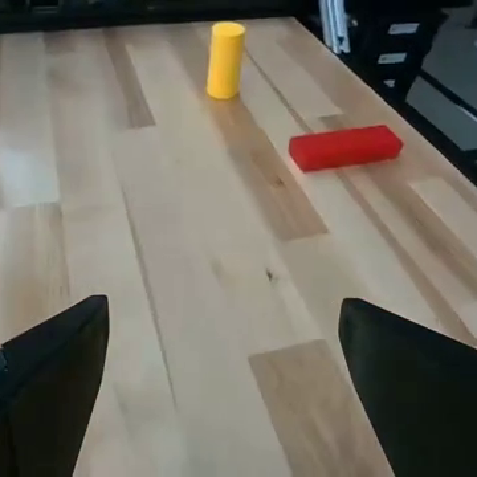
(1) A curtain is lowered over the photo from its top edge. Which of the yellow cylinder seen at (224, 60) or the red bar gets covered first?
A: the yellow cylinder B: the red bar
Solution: A
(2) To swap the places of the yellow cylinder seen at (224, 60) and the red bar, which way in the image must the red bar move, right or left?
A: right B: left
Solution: B
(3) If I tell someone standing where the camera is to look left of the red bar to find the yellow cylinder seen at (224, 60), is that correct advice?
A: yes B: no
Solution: A
